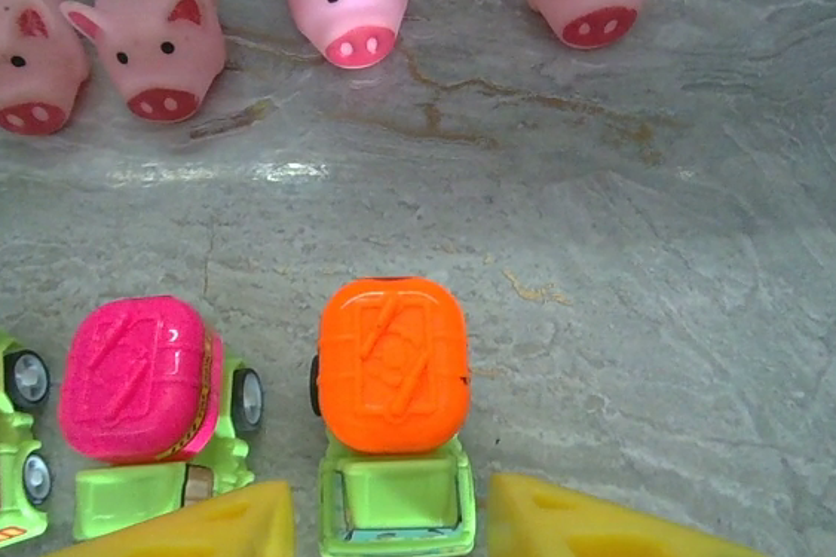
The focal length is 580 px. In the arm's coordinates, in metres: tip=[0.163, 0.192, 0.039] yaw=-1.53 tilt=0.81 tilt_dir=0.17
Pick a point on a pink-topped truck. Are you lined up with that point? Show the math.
Pink-topped truck: at (134, 378)
Spot straight below the gripper: (393, 505)
Error right in the image ≈ -0.042 m
Error up in the image ≈ 0.021 m
Image right, in the arm's axes = (cos(yaw), sin(yaw)) = (cos(-1.53), sin(-1.53)) = (0.041, -0.999)
Image up, in the arm's axes = (-sin(yaw), cos(yaw)) = (0.999, 0.041)
Move = error right × image right + error up × image up = -0.042 × (0.041, -0.999) + 0.021 × (0.999, 0.041) = (0.019, 0.043) m
New position = tip + move = (0.163, 0.192) + (0.019, 0.043) = (0.182, 0.235) m
Distance to move = √(0.019² + 0.043²) = 0.047 m
Lined up (within 0.02 m)? 0.047 ≥ 0.02, so no
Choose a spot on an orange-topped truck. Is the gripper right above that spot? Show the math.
Orange-topped truck: at (392, 363)
Spot straight below the gripper: (393, 505)
Error right in the image ≈ 0.002 m
Error up in the image ≈ 0.021 m
Image right, in the arm's axes = (cos(yaw), sin(yaw)) = (cos(-1.53), sin(-1.53)) = (0.041, -0.999)
Image up, in the arm's axes = (-sin(yaw), cos(yaw)) = (0.999, 0.041)
Move = error right × image right + error up × image up = 0.002 × (0.041, -0.999) + 0.021 × (0.999, 0.041) = (0.021, -0.001) m
New position = tip + move = (0.163, 0.192) + (0.021, -0.001) = (0.184, 0.191) m
Distance to move = √(0.021² + (-0.001)²) = 0.021 m
Lined up (within 0.02 m)? 0.021 ≥ 0.02, so no
